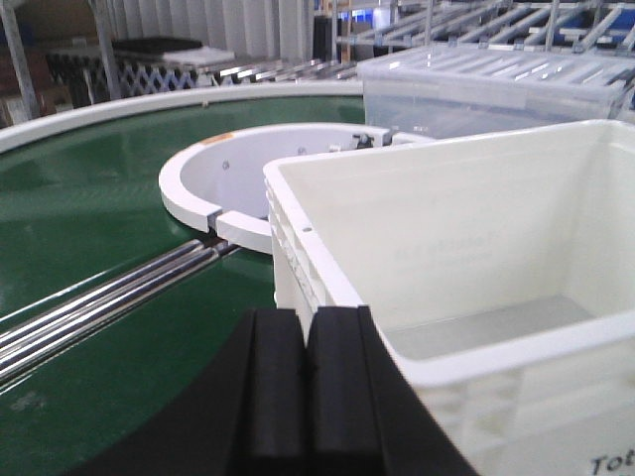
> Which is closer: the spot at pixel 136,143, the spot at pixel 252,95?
Closer: the spot at pixel 136,143
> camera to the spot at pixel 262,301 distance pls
The spot at pixel 262,301 sits about 0.637 metres away.
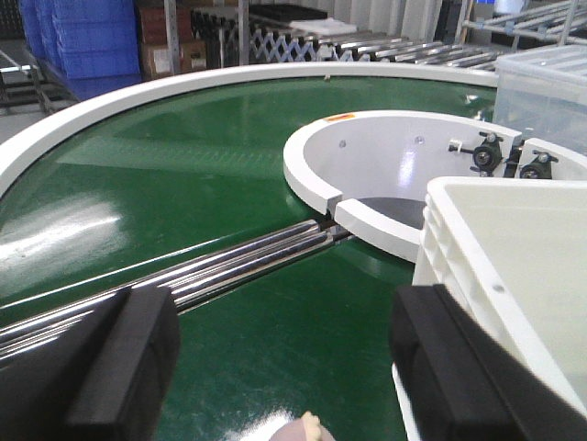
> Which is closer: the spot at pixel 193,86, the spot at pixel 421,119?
Closer: the spot at pixel 421,119
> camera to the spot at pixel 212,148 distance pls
The spot at pixel 212,148 sits about 1.030 metres away.
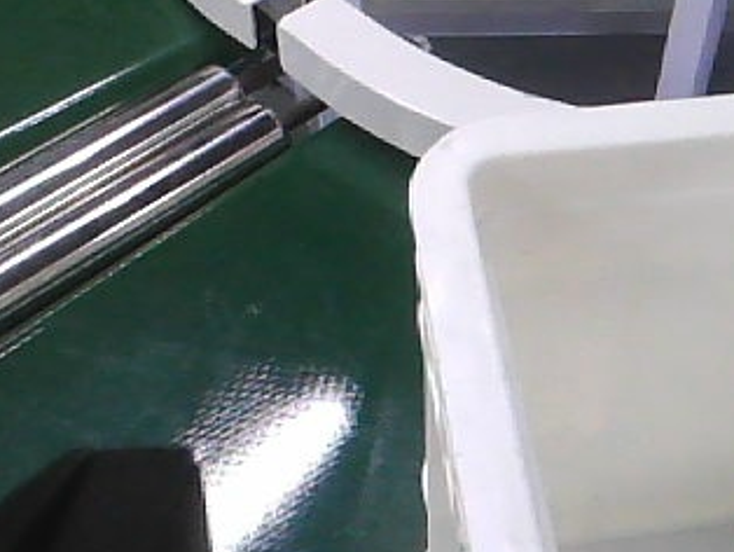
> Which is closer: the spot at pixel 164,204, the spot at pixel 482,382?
Closer: the spot at pixel 482,382
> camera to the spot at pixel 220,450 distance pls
The spot at pixel 220,450 sits about 0.498 metres away.
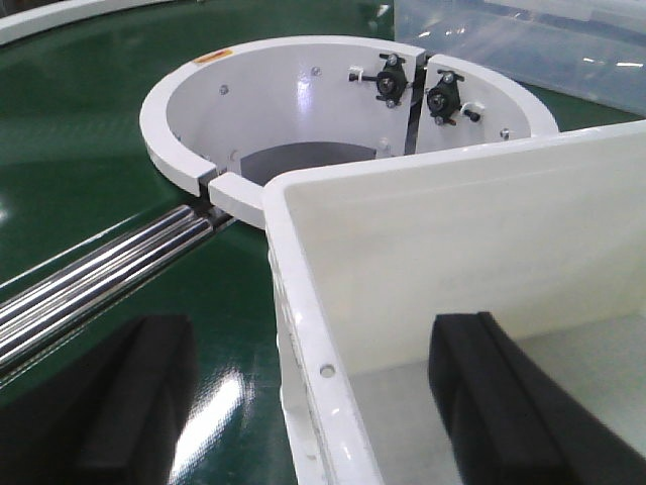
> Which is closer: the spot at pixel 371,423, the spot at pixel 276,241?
Closer: the spot at pixel 276,241
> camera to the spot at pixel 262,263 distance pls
The spot at pixel 262,263 sits about 0.581 metres away.
